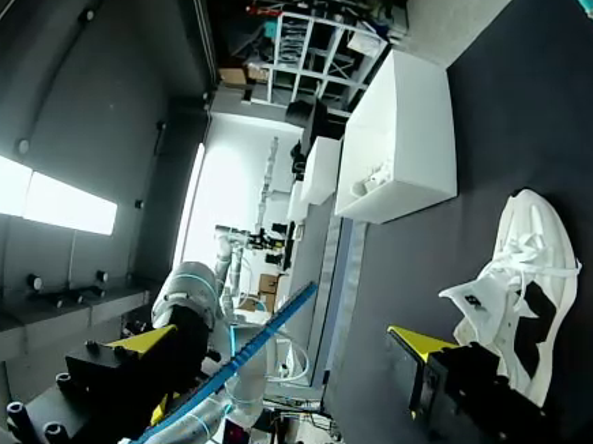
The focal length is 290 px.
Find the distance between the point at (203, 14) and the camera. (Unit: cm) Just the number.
316.5
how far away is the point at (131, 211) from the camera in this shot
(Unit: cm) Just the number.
423.5
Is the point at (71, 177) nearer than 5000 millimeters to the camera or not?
yes
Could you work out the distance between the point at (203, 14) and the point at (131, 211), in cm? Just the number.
335.6
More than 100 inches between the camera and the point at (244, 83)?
yes
